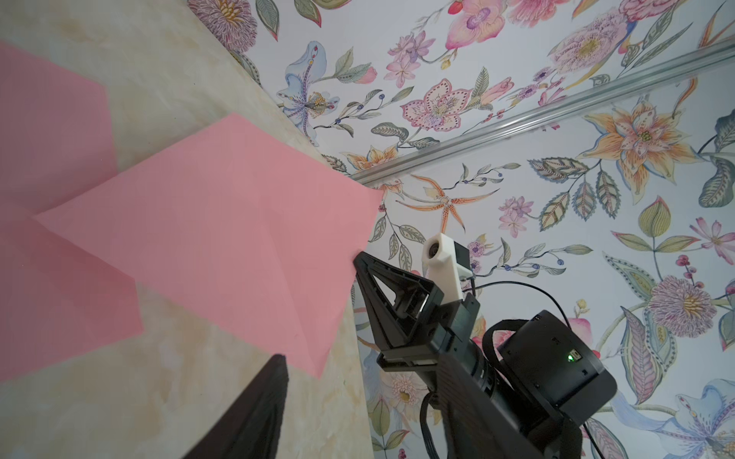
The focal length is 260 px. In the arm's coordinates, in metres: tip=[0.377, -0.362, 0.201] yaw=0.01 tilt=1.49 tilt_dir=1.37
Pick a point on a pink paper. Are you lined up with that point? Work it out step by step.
Pink paper: pixel (67, 298)
Spot straight below the gripper: (47, 428)
Gap right in the picture ≈ -0.035 m (measured in the arm's xy plane; from this camera angle, the point appears right of the landing spot)
Gap up in the picture ≈ 0.054 m
Picture right, in the arm's axes = (cos(yaw), sin(yaw)) = (cos(0.01), sin(0.01)) = (1.000, 0.010)
Picture up, in the arm's axes = (-sin(yaw), cos(yaw)) = (-0.010, 1.000)
Move = gap right × picture right + gap up × picture up = -0.035 × (1.000, 0.010) + 0.054 × (-0.010, 1.000) = (-0.036, 0.054) m
New position = tip + move = (0.377, -0.362) + (-0.036, 0.054) = (0.341, -0.308) m
Length of the move = √((-0.036)² + 0.054²) = 0.065 m
Lined up (within 0.02 m)? 0.065 ≥ 0.02, so no
